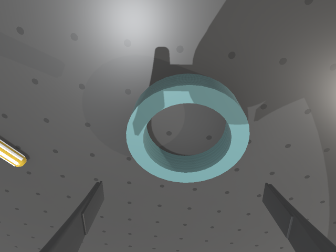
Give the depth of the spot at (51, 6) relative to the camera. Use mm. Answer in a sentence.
In this image, the depth of the spot at (51, 6) is roughly 139 millimetres.

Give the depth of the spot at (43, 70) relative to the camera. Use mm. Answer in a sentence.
In this image, the depth of the spot at (43, 70) is roughly 165 millimetres.

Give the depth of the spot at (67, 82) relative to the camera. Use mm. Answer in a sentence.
In this image, the depth of the spot at (67, 82) is roughly 170 millimetres.

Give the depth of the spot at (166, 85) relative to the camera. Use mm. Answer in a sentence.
In this image, the depth of the spot at (166, 85) is roughly 150 millimetres.

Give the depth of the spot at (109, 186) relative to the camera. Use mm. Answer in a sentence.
In this image, the depth of the spot at (109, 186) is roughly 246 millimetres.

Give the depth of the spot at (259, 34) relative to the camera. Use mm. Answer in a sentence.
In this image, the depth of the spot at (259, 34) is roughly 144 millimetres.

